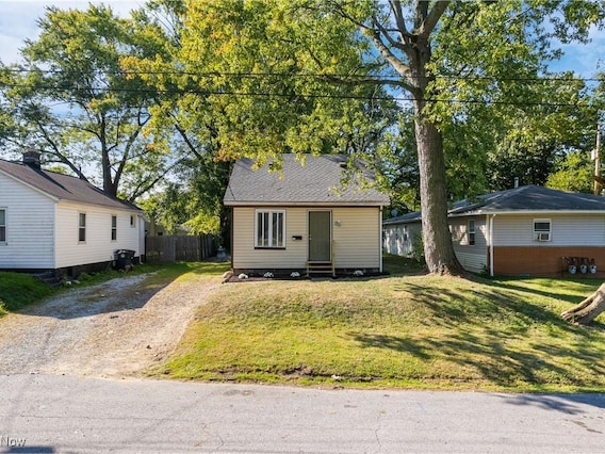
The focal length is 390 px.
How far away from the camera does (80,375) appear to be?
587cm

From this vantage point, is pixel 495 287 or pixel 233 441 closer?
pixel 233 441

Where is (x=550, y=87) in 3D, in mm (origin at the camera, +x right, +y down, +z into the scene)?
(6037, -3386, 9346)

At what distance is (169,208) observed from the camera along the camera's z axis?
91.4 ft

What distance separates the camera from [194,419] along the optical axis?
448 centimetres

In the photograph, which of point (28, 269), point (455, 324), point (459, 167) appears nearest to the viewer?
point (455, 324)

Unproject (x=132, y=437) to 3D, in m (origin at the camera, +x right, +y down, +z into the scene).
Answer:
(-1.76, 2.18, 4.02)

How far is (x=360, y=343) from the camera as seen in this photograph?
24.4 feet

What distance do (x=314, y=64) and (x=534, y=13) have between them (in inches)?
221

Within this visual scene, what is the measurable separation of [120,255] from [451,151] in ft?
50.3

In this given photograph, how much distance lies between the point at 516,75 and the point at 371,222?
6778mm

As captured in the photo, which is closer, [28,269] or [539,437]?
[539,437]

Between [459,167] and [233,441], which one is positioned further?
[459,167]

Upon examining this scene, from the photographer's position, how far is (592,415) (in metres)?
4.91

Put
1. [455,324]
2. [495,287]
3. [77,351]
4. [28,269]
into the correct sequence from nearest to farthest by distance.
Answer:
[77,351] → [455,324] → [495,287] → [28,269]

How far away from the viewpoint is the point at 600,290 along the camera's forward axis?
29.1 ft

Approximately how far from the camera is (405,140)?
21.9 metres

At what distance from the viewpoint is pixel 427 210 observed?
11567 millimetres

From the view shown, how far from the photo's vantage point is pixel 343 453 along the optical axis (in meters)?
3.80

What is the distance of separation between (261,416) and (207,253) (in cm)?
2084

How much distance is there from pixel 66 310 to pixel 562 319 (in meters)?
12.1

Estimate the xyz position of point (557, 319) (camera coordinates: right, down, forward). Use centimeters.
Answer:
(588, 212, 884)

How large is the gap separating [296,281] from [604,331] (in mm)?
7766
